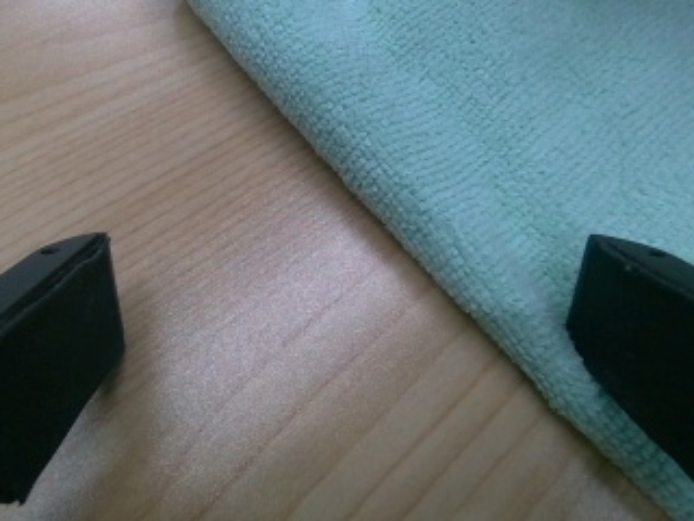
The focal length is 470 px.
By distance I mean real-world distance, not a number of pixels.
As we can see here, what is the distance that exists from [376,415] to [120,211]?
7.2 cm

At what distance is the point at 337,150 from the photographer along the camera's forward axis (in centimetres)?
9.9

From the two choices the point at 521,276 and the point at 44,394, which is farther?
the point at 521,276

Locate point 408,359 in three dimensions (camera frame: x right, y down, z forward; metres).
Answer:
(0.012, 0.020, 0.097)

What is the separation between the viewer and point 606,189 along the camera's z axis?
0.106m

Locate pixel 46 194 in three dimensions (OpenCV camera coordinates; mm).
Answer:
(-70, -15, 104)

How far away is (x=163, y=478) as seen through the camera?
84 millimetres

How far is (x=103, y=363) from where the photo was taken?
0.077m

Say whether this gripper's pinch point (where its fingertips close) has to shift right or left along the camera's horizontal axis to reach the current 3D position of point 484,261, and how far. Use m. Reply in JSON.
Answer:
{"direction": "right", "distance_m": 0.024}

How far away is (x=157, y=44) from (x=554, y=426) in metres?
0.133

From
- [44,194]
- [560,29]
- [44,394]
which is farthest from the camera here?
[560,29]

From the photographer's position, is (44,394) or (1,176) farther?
(1,176)

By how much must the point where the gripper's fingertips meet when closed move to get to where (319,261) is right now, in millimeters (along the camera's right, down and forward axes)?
(-8, -2, -8)

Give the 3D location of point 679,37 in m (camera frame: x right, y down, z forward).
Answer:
(0.089, -0.060, 0.132)

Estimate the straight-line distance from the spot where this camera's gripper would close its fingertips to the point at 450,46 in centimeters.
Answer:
5.9

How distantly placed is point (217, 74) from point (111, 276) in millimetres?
68

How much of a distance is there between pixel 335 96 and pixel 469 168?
3.2 centimetres

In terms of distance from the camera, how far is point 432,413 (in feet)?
0.306

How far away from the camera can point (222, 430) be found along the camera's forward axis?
8.8 cm

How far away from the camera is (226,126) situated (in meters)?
0.116

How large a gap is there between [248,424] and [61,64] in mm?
106

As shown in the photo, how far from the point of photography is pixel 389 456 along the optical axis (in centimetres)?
8.9

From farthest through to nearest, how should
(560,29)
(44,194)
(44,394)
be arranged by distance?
(560,29)
(44,194)
(44,394)

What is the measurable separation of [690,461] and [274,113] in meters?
0.106

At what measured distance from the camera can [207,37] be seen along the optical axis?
127 millimetres

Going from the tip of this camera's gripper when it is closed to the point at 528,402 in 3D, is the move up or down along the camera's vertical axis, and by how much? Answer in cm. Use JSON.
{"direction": "down", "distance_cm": 2.6}

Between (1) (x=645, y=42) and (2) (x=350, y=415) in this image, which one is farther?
(1) (x=645, y=42)
